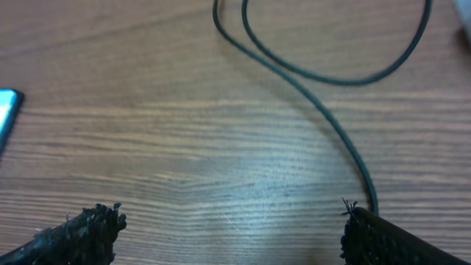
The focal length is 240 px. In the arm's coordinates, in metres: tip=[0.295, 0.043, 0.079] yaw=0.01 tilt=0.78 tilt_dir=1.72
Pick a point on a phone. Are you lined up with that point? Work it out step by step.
Phone: at (12, 96)
Going straight down, the gripper lands at: (250, 217)
Error right in the image ≈ -0.248 m
Error up in the image ≈ 0.117 m
Image right, in the arm's axes = (cos(yaw), sin(yaw)) = (cos(0.01), sin(0.01)) = (1.000, 0.010)
Image up, in the arm's axes = (-sin(yaw), cos(yaw)) = (-0.010, 1.000)
Move = error right × image right + error up × image up = -0.248 × (1.000, 0.010) + 0.117 × (-0.010, 1.000) = (-0.249, 0.115) m
Goal = tip + move = (0.295, 0.043) + (-0.249, 0.115) = (0.046, 0.158) m
Distance to move = √((-0.249)² + 0.115²) = 0.274 m
Lined up (within 0.02 m)? 0.274 ≥ 0.02, so no
